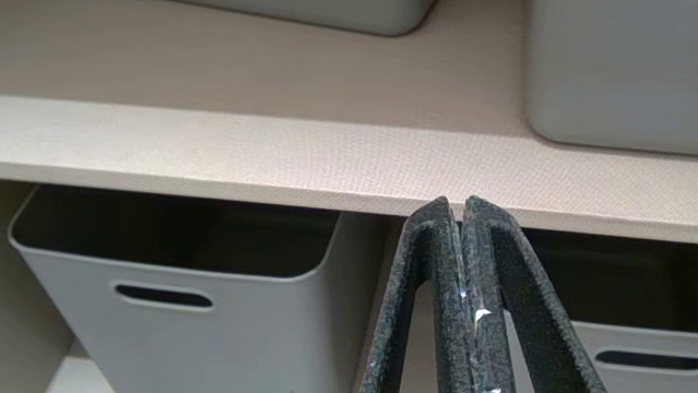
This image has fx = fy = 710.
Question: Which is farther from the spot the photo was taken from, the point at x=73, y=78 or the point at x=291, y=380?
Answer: the point at x=291, y=380

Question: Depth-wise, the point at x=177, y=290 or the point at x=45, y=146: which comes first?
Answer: the point at x=45, y=146

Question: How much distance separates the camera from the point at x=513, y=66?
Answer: 49.2 cm

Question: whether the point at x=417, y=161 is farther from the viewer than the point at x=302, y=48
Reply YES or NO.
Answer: NO

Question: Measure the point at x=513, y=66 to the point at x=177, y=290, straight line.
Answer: 29.3 cm

